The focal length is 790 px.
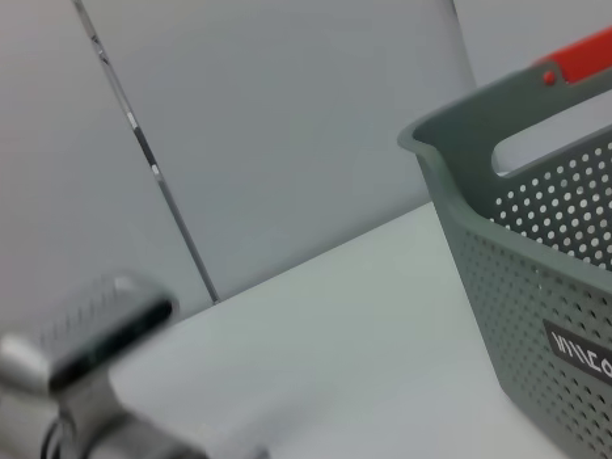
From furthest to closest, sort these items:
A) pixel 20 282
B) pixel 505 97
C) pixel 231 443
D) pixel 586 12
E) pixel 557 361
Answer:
pixel 20 282 → pixel 586 12 → pixel 231 443 → pixel 505 97 → pixel 557 361

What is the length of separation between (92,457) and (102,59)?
1.580 feet

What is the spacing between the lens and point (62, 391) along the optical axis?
1.288 ft

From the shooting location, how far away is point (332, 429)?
22.65 inches

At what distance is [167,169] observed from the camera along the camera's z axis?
0.832 metres

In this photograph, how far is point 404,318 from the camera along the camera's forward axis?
684 mm

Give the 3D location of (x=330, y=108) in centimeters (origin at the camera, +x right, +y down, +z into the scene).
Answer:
(2.7, -13.2, 86.3)

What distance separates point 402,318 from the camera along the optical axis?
0.685 m

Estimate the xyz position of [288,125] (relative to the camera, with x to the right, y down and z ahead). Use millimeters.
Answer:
(-18, -112, 855)

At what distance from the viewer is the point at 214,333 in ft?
2.622

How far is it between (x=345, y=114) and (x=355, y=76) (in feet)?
0.138

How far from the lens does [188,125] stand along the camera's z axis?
0.824 meters

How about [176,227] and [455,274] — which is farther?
[176,227]

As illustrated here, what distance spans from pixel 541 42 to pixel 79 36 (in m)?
0.446

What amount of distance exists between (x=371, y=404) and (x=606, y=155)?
0.244 m

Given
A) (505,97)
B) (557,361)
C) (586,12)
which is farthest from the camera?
(586,12)

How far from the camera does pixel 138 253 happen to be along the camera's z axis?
2.784 ft

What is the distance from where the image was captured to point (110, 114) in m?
0.800

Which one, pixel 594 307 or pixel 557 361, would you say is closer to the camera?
pixel 594 307

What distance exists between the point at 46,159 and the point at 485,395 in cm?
49.2

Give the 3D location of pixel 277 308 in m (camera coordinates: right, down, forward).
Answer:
(-0.029, 0.080, 0.797)

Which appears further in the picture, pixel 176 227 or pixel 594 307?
pixel 176 227

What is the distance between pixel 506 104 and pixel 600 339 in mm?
219
